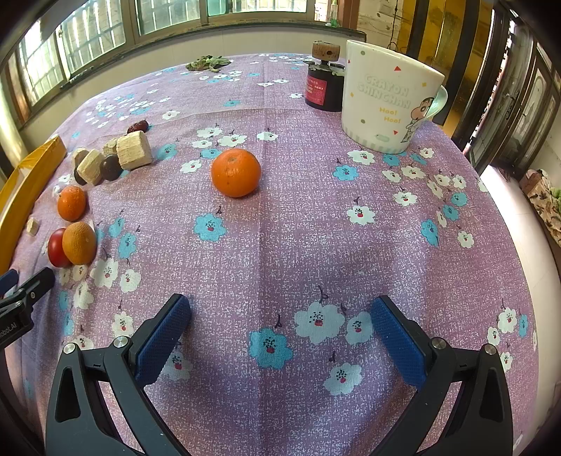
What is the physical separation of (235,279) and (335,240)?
0.216 feet

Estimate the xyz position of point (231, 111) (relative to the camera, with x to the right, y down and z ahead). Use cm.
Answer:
(-5.7, -14.9, 22.8)

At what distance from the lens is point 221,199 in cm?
15.0

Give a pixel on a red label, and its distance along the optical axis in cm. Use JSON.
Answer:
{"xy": [323, 88], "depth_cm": 21.1}

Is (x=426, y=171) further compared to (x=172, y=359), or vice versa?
(x=426, y=171)

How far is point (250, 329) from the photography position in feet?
0.338

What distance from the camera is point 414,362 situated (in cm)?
5.9

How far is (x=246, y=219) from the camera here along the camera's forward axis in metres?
0.141

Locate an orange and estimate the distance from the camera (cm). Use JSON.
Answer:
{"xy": [236, 172], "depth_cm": 13.4}

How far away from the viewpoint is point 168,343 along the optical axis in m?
0.078

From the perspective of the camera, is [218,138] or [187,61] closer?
[218,138]

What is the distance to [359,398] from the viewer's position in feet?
0.264

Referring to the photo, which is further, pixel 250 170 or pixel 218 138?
pixel 218 138

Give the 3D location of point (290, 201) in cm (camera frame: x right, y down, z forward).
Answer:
(0.8, -2.3, 15.0)

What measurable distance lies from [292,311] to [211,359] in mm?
50

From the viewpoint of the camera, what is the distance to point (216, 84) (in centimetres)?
29.8

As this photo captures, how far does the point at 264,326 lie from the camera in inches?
4.09

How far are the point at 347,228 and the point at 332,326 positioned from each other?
0.065 m

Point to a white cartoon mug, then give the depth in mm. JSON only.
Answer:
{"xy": [386, 95], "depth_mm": 136}

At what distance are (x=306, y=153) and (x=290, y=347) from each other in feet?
0.506

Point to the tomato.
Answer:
(56, 247)
